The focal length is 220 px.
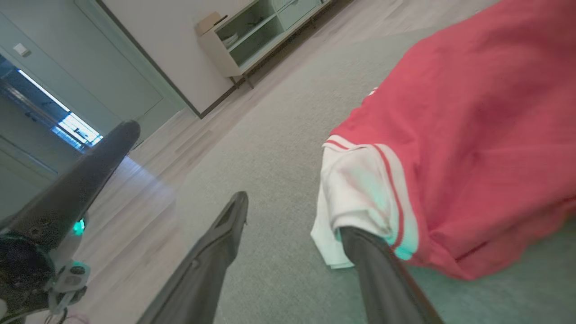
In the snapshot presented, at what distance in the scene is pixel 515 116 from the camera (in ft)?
0.406

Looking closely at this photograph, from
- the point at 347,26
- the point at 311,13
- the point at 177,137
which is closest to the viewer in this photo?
the point at 347,26

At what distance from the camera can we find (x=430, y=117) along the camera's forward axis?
151 millimetres

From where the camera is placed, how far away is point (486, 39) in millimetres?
139

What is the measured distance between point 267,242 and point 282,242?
0.018 m

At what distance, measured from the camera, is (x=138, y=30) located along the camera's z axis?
5.184 feet

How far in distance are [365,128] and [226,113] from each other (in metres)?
1.801

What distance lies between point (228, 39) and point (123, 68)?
1.230 metres

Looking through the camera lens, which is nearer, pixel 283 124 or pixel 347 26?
pixel 283 124

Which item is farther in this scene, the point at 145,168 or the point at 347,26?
the point at 145,168

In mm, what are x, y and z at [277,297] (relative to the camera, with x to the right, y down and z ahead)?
(-9, 93, 174)

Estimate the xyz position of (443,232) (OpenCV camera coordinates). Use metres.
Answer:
(0.078, 0.027, 0.111)

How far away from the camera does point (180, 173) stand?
59.77 inches

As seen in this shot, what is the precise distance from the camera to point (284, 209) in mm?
221

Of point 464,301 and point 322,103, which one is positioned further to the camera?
point 322,103

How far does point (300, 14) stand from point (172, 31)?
1053 mm

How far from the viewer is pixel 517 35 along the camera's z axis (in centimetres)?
12.8

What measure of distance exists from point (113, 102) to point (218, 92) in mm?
1184

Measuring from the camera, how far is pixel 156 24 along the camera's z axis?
5.301 feet

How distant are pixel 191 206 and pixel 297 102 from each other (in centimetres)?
23.6

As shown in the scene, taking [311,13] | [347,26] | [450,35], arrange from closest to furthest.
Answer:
[450,35], [347,26], [311,13]

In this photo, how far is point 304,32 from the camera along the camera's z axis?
2.272 metres

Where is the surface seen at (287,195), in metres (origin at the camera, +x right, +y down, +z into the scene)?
(-0.001, 0.016, 0.229)
